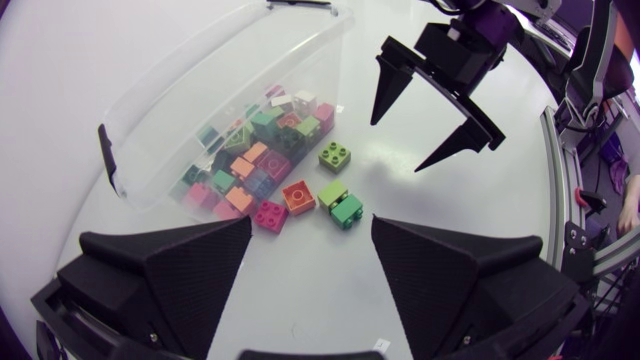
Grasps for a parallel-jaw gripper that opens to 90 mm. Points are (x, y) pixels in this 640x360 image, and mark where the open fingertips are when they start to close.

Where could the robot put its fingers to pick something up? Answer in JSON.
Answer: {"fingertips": [[323, 223], [357, 195]]}

